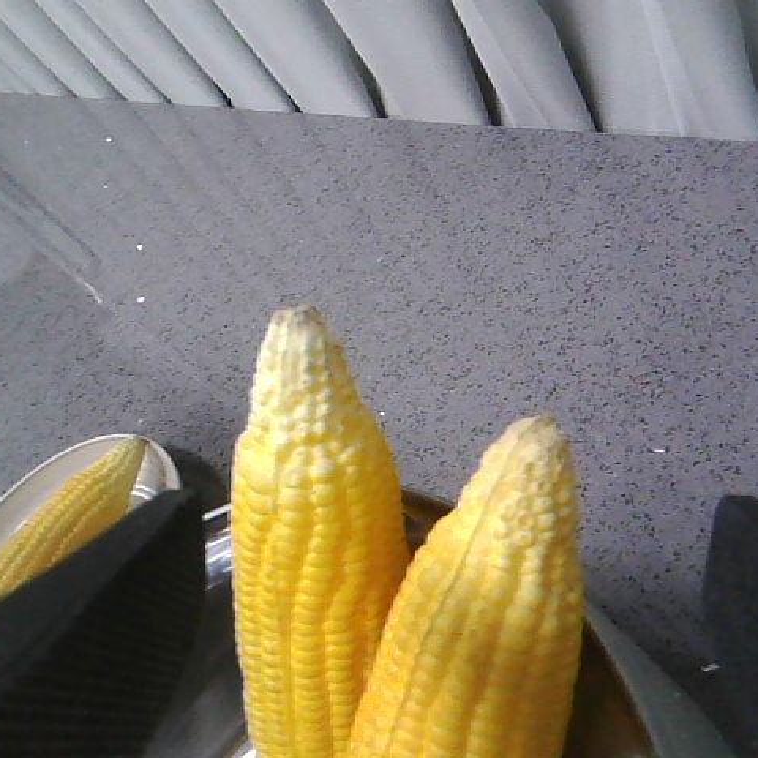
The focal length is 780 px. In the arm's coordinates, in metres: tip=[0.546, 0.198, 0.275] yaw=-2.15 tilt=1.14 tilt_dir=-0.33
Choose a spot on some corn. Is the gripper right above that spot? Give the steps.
Corn: at (471, 679)
Spot straight below the gripper: (616, 693)
Error right in the image ~ -0.021 m
Error up in the image ~ -0.003 m
Image right, in the arm's axes = (cos(yaw), sin(yaw)) = (cos(-2.15), sin(-2.15)) = (-0.547, -0.837)
Image up, in the arm's axes = (-sin(yaw), cos(yaw)) = (0.837, -0.547)
Move = error right * image right + error up * image up = -0.021 * (-0.547, -0.837) + (-0.003) * (0.837, -0.547) = (0.009, 0.019) m
New position = tip + move = (0.546, 0.198) + (0.009, 0.019) = (0.555, 0.217) m
Distance to move = sqrt(0.009**2 + 0.019**2) = 0.021 m
Lined up (within 0.02 m)? 0.021 >= 0.02, so no
